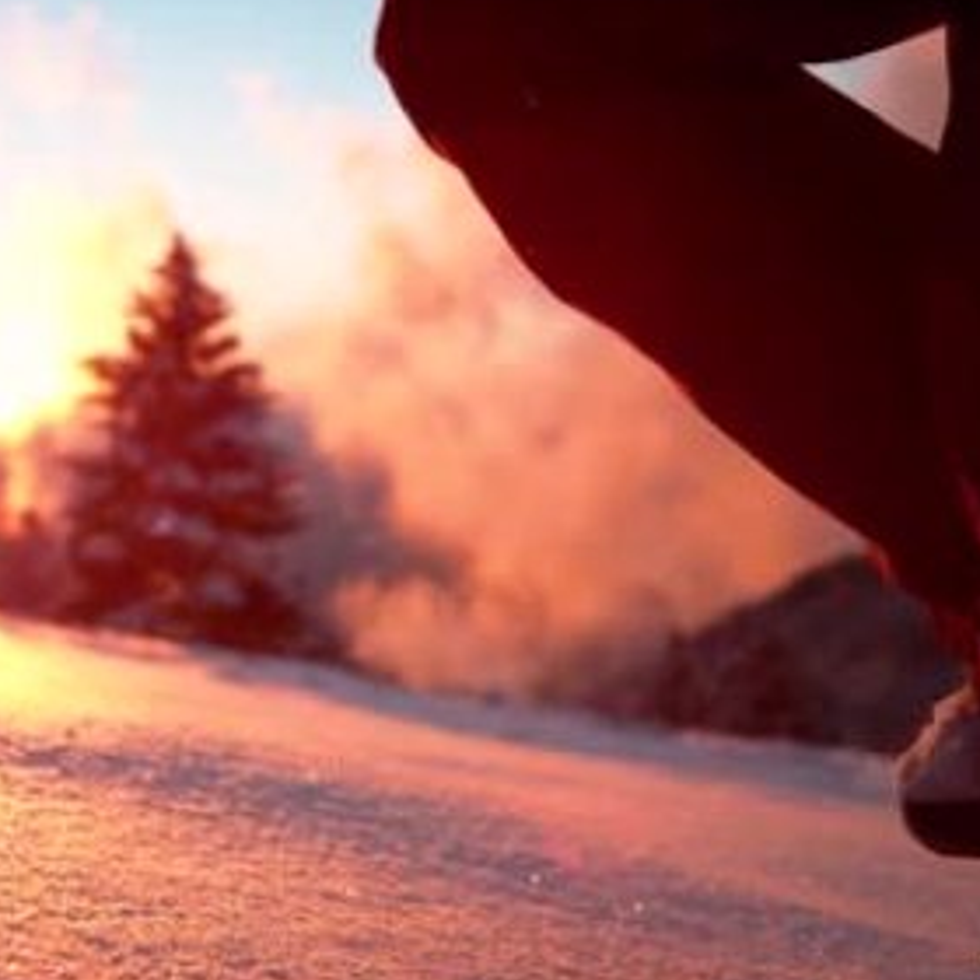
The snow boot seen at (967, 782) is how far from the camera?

1.360 metres

